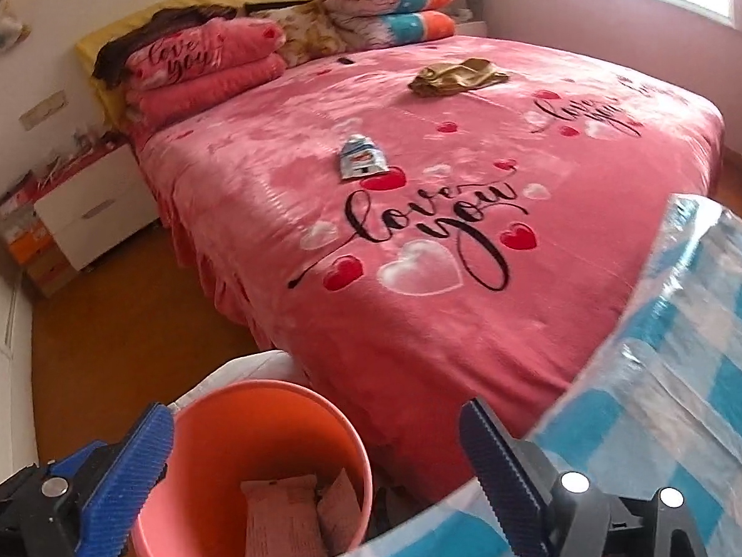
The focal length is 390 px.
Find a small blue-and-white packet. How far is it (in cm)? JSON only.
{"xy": [363, 157], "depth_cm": 68.9}
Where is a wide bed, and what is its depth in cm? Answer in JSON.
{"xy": [442, 212], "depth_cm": 53.0}
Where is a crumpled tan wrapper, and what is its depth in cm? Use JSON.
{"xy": [454, 72], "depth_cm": 93.0}
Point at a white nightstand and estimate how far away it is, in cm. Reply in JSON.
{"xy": [91, 212], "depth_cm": 145.2}
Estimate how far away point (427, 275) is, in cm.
43.3
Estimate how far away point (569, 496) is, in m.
0.062
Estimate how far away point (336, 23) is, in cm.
159.8
